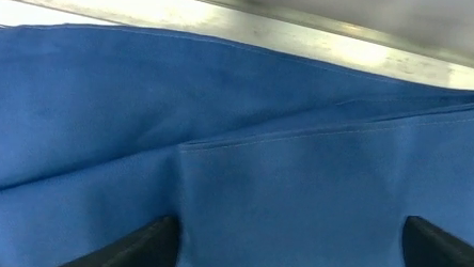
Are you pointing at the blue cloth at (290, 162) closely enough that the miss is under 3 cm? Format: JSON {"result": true}
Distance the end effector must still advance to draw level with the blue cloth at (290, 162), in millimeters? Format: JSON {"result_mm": 16}
